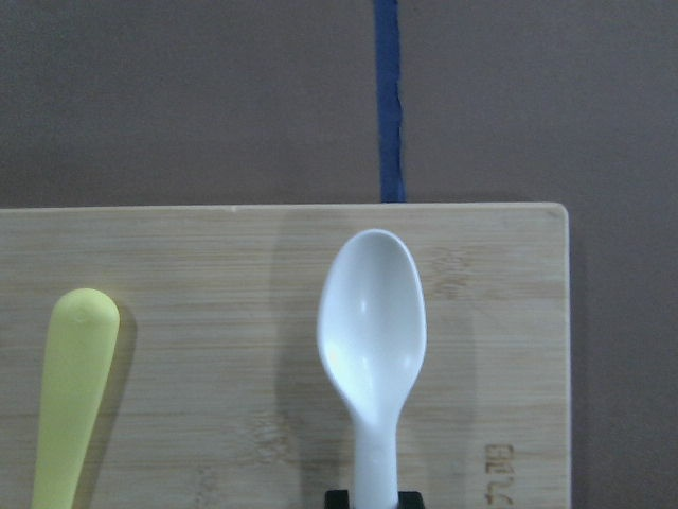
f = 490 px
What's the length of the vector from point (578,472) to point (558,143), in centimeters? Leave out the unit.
12.9
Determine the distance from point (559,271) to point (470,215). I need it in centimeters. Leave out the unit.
3.8
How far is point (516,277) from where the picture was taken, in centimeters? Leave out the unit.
17.9
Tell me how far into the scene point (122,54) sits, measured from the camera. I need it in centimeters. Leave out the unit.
19.6
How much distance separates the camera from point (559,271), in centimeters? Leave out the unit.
17.9
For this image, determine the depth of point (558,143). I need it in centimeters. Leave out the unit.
19.6
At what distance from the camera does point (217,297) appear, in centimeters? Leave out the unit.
17.9
